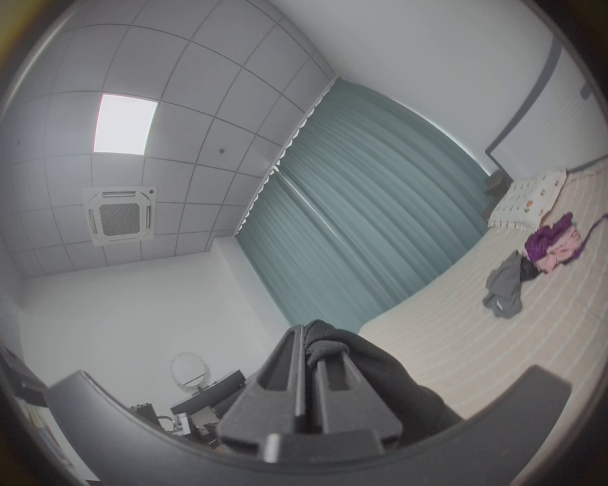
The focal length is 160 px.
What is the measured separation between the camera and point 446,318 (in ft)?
2.090

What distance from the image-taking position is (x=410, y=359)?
23.39 inches

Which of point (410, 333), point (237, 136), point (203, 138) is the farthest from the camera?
point (237, 136)

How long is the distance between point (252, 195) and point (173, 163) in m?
1.421

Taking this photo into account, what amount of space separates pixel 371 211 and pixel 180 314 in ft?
9.797

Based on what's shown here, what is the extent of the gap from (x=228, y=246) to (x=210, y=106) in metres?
2.357

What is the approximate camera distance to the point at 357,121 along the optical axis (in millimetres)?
1655

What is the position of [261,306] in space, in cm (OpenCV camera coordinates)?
(-70.5, 104.7, 257.4)

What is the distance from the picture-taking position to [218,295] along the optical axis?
100.66 inches

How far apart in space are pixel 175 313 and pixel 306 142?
3166 millimetres

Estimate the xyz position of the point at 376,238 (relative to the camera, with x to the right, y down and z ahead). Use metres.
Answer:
(0.806, -0.057, 1.720)

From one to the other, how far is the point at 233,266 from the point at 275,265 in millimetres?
804

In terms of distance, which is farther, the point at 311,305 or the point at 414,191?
the point at 311,305

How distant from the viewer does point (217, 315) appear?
7.608 feet

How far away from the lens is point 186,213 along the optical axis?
6.854 feet

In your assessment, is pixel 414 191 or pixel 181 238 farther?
pixel 181 238

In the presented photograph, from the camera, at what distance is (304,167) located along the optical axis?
2161 mm

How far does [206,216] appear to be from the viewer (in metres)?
2.402

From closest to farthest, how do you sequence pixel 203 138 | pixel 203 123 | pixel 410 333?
pixel 410 333 < pixel 203 123 < pixel 203 138

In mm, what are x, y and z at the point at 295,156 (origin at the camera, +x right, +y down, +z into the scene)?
(-117, -1266, 2224)

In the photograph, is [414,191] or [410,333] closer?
[410,333]

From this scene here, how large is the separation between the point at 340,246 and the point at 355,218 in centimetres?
38.1

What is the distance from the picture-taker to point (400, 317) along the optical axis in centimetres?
110.7
